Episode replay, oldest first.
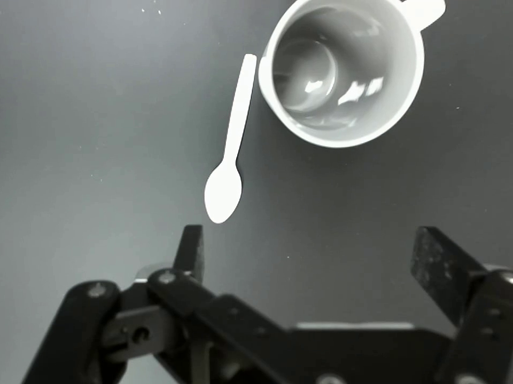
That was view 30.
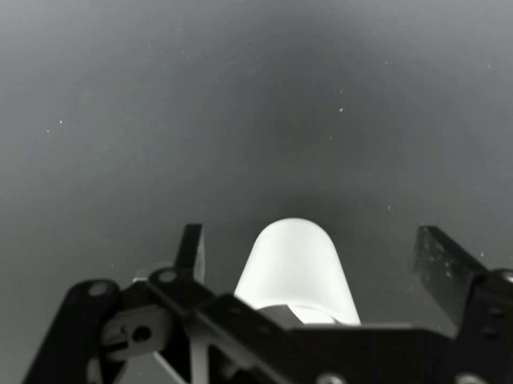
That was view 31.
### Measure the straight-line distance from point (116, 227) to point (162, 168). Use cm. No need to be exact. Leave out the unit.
7

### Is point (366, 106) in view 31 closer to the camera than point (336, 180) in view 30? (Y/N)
Y

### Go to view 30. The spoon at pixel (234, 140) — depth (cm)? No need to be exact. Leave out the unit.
34

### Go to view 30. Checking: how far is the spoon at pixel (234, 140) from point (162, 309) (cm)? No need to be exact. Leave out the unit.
25

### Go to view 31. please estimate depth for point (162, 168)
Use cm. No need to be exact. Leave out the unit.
32

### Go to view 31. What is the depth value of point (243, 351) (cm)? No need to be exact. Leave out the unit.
8

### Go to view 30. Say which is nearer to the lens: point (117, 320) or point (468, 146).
point (117, 320)

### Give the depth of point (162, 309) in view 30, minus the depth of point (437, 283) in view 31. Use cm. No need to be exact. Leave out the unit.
-4

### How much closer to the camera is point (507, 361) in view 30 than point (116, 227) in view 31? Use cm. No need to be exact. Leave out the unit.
27

